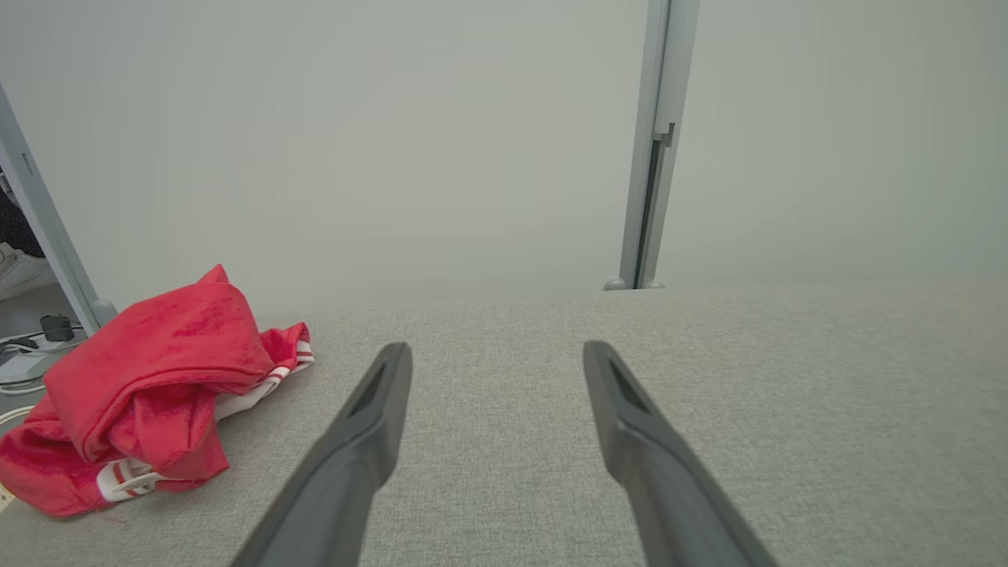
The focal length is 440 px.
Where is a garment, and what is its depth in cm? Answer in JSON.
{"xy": [178, 364], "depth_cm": 23.7}
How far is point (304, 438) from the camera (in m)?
0.28
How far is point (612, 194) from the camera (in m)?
0.72
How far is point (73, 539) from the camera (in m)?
0.23
